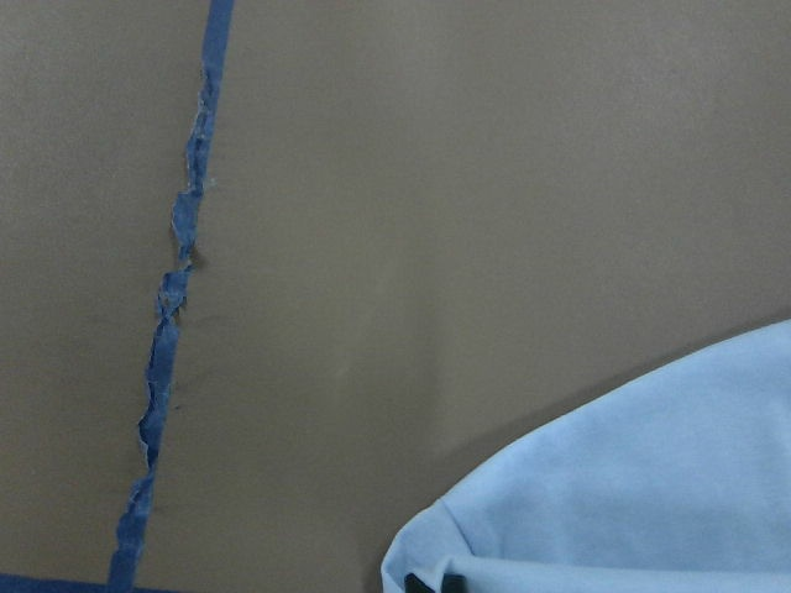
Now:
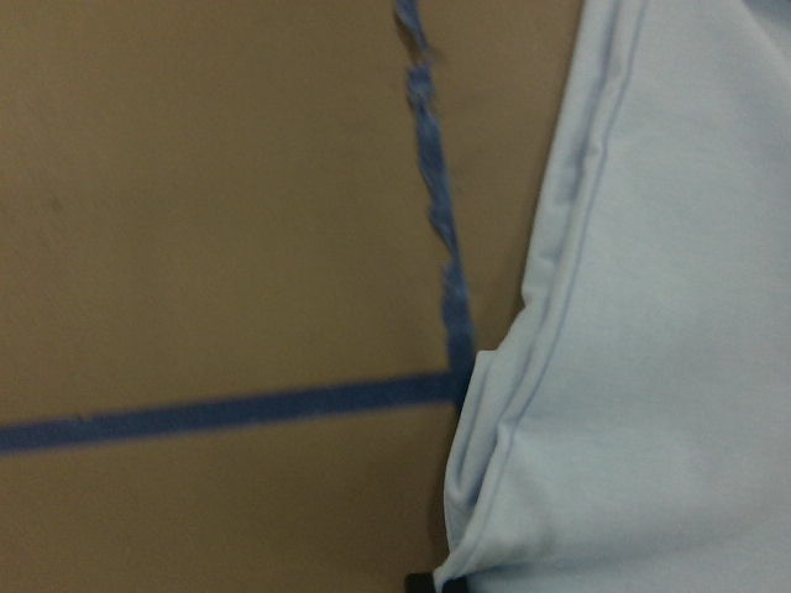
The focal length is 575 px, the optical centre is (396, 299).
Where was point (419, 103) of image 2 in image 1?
[166, 308]
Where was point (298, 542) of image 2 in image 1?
out of view
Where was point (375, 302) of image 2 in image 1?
[63, 504]
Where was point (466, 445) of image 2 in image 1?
out of view
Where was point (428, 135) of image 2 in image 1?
[165, 343]
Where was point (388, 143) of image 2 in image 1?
[125, 343]
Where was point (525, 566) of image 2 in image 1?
out of view
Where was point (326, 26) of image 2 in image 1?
[106, 206]
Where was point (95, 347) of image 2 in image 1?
out of view
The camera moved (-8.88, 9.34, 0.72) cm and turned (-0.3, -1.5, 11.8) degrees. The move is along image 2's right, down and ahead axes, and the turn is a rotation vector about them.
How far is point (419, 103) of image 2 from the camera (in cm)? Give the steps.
Match in image 1: (166, 308)
Lens distortion: small
Corrected for the turn = (166, 308) rotated by (0.3, 1.5, -11.8) degrees = (190, 350)
Parallax in y = 350 - 103 = 247 px
Pixels from centre = 350 - 299 = 51 px
Depth = (focal length * move down - pixels from centre * move ahead) / parallax = (575 * 9.34 - 51 * 0.72) / 247 = (5370.5 - 36.72) / 247 = 5333.78 / 247 = 21.6 cm
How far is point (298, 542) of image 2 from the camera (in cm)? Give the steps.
Match in image 1: out of view, so can't triangulate
Depth by eye ≈ 18.5 cm
